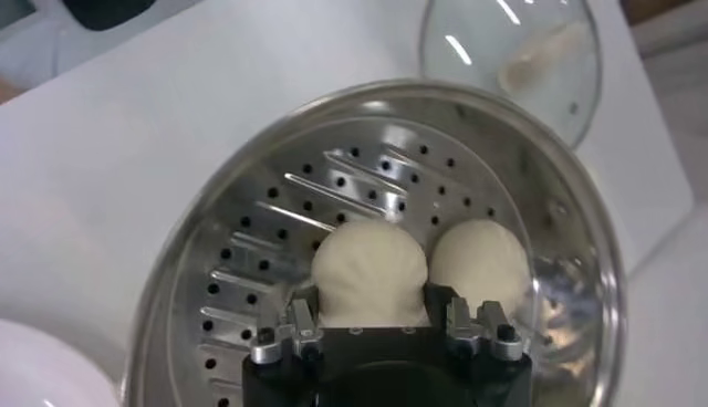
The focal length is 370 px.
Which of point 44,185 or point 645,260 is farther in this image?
point 645,260

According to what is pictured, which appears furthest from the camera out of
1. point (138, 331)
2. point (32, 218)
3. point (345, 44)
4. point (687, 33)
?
point (687, 33)

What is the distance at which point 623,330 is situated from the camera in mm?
253

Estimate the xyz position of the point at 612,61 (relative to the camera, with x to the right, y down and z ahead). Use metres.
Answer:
(0.369, -0.215, 0.521)

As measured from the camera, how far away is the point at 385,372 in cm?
13.7

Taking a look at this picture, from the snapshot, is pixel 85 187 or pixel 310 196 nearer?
pixel 310 196

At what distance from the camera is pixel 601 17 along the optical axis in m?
0.510

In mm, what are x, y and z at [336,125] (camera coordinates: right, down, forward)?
(-13, -57, 246)

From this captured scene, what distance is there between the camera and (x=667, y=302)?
492 mm

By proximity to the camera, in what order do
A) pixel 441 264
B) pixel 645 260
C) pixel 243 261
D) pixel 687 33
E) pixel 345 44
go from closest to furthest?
pixel 243 261 → pixel 441 264 → pixel 345 44 → pixel 645 260 → pixel 687 33

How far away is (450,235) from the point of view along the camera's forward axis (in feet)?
0.888

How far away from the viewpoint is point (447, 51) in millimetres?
435

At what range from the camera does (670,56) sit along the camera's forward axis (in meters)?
1.012

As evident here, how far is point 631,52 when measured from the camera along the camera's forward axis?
0.531 metres

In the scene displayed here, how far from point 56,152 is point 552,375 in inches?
17.83

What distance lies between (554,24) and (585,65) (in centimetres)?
7.5

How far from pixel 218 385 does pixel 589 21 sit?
620 mm

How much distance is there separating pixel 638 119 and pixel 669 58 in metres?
0.708

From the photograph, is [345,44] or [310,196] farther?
[345,44]

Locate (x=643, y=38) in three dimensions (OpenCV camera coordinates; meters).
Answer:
(0.924, -0.555, 1.163)

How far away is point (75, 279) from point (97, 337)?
58mm

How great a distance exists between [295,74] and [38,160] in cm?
24.5

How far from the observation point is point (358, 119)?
0.249 metres
